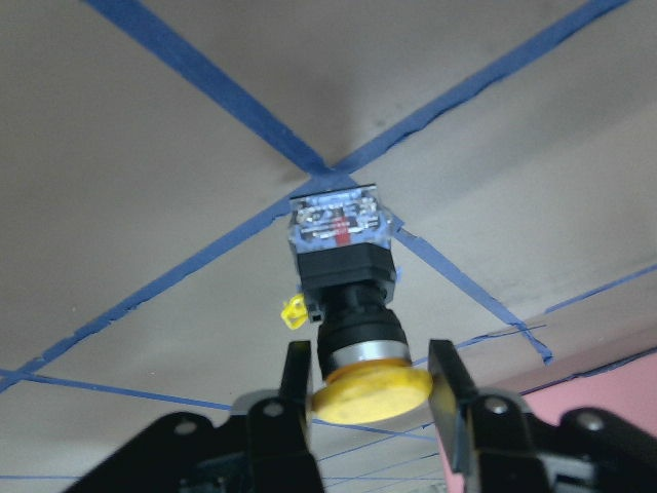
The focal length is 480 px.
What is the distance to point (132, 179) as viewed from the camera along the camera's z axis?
17.4 cm

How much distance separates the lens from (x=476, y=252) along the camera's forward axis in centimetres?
26.5

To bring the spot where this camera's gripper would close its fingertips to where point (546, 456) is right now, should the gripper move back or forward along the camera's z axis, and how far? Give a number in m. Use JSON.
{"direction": "back", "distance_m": 0.060}

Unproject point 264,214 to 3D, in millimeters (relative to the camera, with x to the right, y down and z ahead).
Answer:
(-31, -13, 204)

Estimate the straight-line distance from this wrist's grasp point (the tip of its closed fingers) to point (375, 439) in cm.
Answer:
51.5

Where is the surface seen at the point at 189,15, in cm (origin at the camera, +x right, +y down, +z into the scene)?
(-4.0, -6.2, 12.9)

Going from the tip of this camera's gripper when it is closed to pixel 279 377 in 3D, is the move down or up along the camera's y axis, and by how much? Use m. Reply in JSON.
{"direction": "down", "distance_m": 0.064}

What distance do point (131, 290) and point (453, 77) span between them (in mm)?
176

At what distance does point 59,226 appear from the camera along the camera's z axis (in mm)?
188

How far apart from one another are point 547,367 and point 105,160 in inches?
18.43

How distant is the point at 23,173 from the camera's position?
6.42 inches

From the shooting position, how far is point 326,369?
0.466 ft

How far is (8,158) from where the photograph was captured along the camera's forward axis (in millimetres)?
157

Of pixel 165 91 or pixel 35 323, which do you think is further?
pixel 35 323

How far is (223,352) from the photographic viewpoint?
0.316 m

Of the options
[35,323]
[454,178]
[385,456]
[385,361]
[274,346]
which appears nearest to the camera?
[385,361]

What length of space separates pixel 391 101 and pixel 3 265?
0.570ft

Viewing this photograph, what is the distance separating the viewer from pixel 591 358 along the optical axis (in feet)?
1.631

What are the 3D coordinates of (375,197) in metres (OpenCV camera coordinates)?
(0.014, -0.017, 0.170)

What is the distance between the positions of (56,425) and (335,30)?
14.99 inches

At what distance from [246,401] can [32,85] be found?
0.356 feet

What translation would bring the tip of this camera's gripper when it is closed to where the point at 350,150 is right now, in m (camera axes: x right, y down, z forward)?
(-0.006, -0.074, 0.023)

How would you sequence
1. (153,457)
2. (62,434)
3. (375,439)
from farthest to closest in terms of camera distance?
(375,439), (62,434), (153,457)

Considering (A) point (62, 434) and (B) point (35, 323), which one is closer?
(B) point (35, 323)

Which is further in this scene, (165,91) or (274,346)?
(274,346)

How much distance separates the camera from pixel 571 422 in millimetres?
101

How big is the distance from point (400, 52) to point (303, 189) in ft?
0.223
